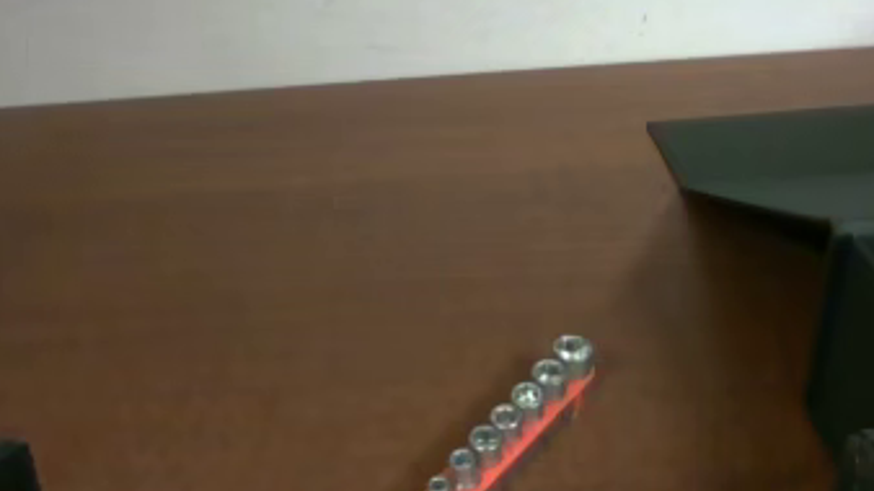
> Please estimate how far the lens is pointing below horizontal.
35°.
